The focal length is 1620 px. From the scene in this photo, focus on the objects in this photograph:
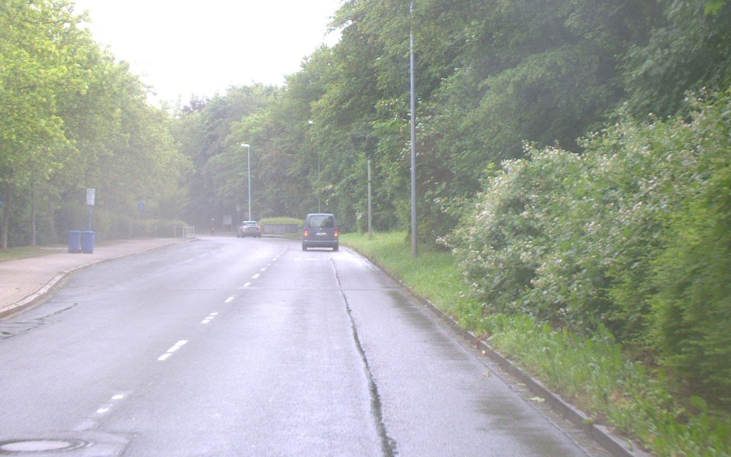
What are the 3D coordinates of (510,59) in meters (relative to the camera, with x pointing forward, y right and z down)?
(41.17, 3.70, -4.28)

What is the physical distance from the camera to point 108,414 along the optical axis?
12.1 m

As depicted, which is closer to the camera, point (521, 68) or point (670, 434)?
point (670, 434)

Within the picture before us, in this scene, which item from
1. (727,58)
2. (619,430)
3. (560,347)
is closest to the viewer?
(619,430)

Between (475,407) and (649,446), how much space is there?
10.3 ft

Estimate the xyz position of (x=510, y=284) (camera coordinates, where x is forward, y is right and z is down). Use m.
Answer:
(22.78, 2.05, 0.78)

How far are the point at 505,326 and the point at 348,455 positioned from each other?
8917 mm

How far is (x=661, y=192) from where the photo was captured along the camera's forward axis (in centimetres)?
1430

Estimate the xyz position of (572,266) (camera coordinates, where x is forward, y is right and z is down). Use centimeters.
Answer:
(1779, 227, 41)

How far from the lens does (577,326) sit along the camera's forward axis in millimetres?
18525

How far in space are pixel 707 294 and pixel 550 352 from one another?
5511 mm

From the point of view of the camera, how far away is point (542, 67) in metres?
35.9

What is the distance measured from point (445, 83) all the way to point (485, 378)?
121 ft

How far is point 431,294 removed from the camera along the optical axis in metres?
30.5

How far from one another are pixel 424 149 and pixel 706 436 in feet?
127

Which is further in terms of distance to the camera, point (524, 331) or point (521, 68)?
point (521, 68)

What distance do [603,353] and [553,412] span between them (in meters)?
1.55

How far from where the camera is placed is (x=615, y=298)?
15034 mm

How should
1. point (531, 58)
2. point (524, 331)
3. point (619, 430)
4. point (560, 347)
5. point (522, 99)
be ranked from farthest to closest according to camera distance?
point (531, 58)
point (522, 99)
point (524, 331)
point (560, 347)
point (619, 430)

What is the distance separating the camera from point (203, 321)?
23.1 metres

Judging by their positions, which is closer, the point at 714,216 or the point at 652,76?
the point at 714,216

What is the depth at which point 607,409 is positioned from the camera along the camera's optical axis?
39.0 feet

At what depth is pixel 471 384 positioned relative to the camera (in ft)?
50.7
